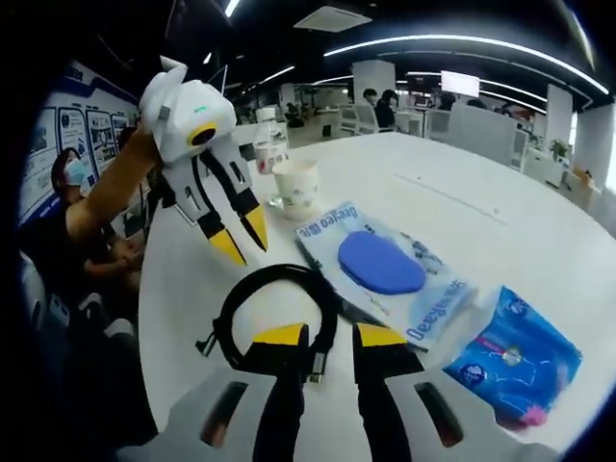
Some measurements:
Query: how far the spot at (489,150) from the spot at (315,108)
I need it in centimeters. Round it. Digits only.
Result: 484
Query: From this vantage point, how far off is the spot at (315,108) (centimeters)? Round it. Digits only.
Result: 458
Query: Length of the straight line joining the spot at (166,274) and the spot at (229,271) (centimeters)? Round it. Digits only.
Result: 13
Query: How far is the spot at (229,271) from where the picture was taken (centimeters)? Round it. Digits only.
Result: 26
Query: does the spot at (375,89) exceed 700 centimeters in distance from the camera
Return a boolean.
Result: False
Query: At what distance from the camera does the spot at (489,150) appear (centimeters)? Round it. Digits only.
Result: 84
